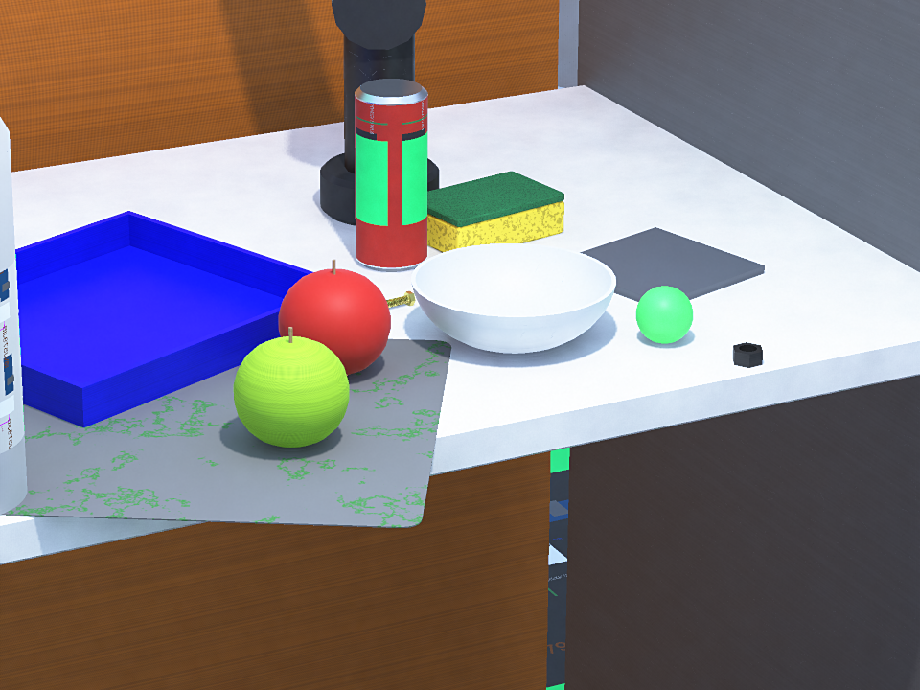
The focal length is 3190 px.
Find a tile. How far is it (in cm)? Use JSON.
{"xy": [671, 264], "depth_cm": 233.2}
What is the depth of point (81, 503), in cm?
195.8
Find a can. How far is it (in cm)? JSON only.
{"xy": [391, 174], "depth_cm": 230.0}
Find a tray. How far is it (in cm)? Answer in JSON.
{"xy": [138, 313], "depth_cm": 224.3}
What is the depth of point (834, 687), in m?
2.548
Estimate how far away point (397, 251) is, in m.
2.323
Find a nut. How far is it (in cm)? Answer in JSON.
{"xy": [747, 355], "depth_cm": 216.4}
